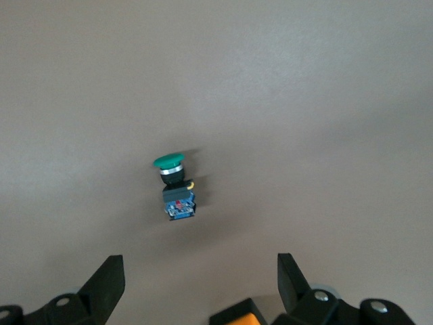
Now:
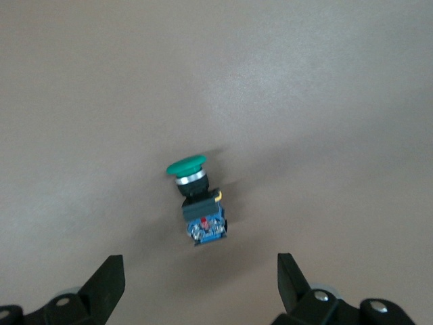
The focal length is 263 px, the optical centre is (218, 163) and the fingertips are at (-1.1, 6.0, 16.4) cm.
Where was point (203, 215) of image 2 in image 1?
[177, 199]
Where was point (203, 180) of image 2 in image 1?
[180, 173]
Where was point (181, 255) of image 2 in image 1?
[159, 226]
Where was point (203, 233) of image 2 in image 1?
[177, 212]
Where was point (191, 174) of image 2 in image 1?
[171, 168]
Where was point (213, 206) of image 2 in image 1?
[186, 193]
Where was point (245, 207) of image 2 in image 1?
[211, 195]
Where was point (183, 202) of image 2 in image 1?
[164, 188]
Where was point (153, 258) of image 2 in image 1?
[137, 227]
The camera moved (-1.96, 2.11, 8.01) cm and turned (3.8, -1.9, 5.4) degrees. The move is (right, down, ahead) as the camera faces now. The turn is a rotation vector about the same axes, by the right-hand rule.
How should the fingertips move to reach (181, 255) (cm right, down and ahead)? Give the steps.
Same point in image 1: (159, 226)
Lens distortion: small
Without the rotation = (159, 226) rotated by (-3.8, 1.9, -5.4) degrees = (174, 249)
Disparity in x = 174 - 181 = -7 px, too small to triangulate
Depth by eye ~ 27.7 cm
Right of the camera = (x - centre x) * depth / focal length = (181 - 218) * 27.7 / 263 = -3.9 cm
Down from the camera = (y - centre y) * depth / focal length = (255 - 163) * 27.7 / 263 = 9.7 cm
Offset = (right, down, depth) - fingertips = (-3.9, 9.7, 27.7) - (-1.1, 6.0, 16.4) = (-2.8, 3.7, 11.3) cm
Would the fingertips close on that exact spot? no
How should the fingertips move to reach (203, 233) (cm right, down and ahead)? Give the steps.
Same point in image 1: (177, 212)
Lens distortion: small
Without the rotation = (177, 212) rotated by (-3.8, 1.9, -5.4) degrees = (191, 233)
Disparity in x = 191 - 203 = -12 px
Pixels from centre = 191 - 218 = -27 px
Depth = (focal length * move right - pixels from centre * move ahead) / disparity = (263 * (-1.96) - (-27) * 8.01) / (-12) = (-515.48 - (-216.27)) / (-12) = -299.21 / (-12) = 24.9 cm
Right of the camera = (x - centre x) * depth / focal length = (203 - 218) * 24.9 / 263 = -1.4 cm
Down from the camera = (y - centre y) * depth / focal length = (233 - 163) * 24.9 / 263 = 6.6 cm
Offset = (right, down, depth) - fingertips = (-1.4, 6.6, 24.9) - (-1.1, 6.0, 16.4) = (-0.3, 0.6, 8.5) cm
Would the fingertips close on that exact spot? no
